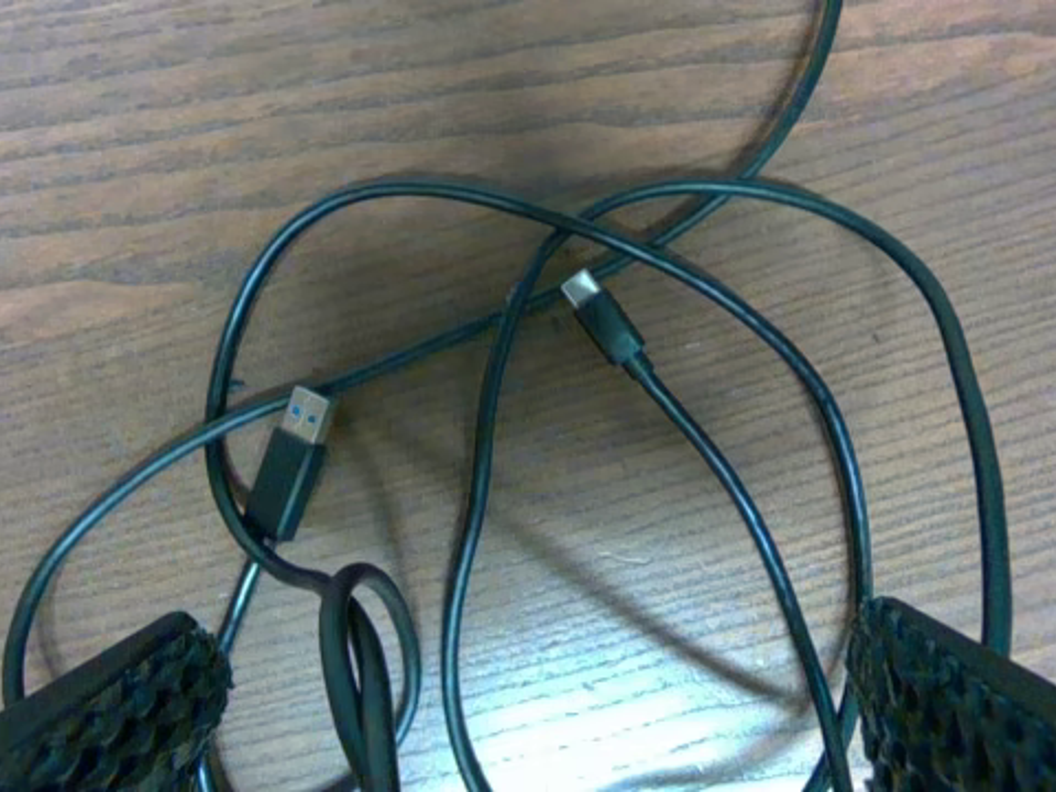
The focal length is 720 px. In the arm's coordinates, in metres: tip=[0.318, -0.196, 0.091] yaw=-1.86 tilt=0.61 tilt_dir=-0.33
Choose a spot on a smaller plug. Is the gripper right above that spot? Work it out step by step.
Smaller plug: pixel (595, 313)
Spot straight below the gripper: (514, 579)
Error right in the image ≈ 0.019 m
Error up in the image ≈ 0.068 m
Image right, in the arm's axes = (cos(yaw), sin(yaw)) = (cos(-1.86), sin(-1.86)) = (-0.285, -0.958)
Image up, in the arm's axes = (-sin(yaw), cos(yaw)) = (0.958, -0.285)
Move = error right × image right + error up × image up = 0.019 × (-0.285, -0.958) + 0.068 × (0.958, -0.285) = (0.060, -0.038) m
Goal = tip + move = (0.318, -0.196) + (0.060, -0.038) = (0.378, -0.234) m
Length of the move = √(0.060² + (-0.038)²) = 0.071 m
Lined up (within 0.02 m)? 0.071 ≥ 0.02, so no
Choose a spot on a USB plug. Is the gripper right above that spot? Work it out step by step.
USB plug: pixel (287, 447)
Spot straight below the gripper: (514, 579)
Error right in the image ≈ -0.058 m
Error up in the image ≈ 0.034 m
Image right, in the arm's axes = (cos(yaw), sin(yaw)) = (cos(-1.86), sin(-1.86)) = (-0.285, -0.958)
Image up, in the arm's axes = (-sin(yaw), cos(yaw)) = (0.958, -0.285)
Move = error right × image right + error up × image up = -0.058 × (-0.285, -0.958) + 0.034 × (0.958, -0.285) = (0.049, 0.046) m
Goal = tip + move = (0.318, -0.196) + (0.049, 0.046) = (0.367, -0.150) m
Length of the move = √(0.049² + 0.046²) = 0.067 m
Lined up (within 0.02 m)? 0.067 ≥ 0.02, so no
